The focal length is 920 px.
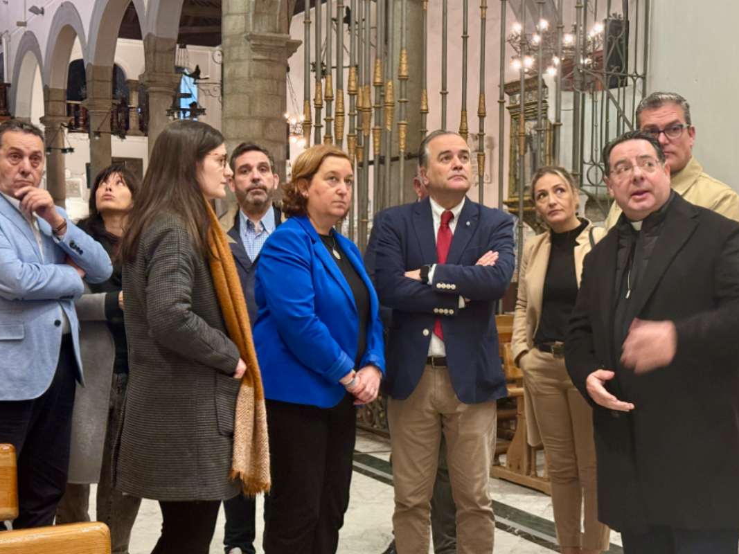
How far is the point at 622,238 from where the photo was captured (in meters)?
2.32

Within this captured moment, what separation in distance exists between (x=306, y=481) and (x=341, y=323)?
47 centimetres

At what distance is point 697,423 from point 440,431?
110 centimetres

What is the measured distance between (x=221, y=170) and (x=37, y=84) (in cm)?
1913

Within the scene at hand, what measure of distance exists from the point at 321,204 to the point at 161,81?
10.1 m

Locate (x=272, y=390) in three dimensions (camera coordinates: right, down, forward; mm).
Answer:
(-280, 329, 2653)

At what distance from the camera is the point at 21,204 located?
8.91ft

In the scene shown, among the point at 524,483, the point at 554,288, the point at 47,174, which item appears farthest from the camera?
the point at 47,174

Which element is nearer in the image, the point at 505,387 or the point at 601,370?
the point at 601,370

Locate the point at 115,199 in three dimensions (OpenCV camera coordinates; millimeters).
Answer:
(-887, -270, 3211)

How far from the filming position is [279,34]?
25.4ft

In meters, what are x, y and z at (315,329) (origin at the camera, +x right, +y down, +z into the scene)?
(-0.15, 0.15, 2.57)

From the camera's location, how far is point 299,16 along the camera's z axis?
17.9 m

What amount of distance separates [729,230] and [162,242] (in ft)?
4.47

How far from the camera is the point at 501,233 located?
10.0 ft

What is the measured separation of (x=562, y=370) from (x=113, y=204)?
1.67 m

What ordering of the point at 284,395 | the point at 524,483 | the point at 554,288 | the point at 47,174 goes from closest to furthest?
the point at 284,395, the point at 554,288, the point at 524,483, the point at 47,174

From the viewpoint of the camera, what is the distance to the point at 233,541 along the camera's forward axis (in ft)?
11.2

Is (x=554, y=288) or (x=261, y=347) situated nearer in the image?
(x=261, y=347)

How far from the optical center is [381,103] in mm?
5668

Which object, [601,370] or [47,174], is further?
[47,174]

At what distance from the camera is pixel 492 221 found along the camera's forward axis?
307 cm

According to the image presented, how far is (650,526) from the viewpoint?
2.21 m
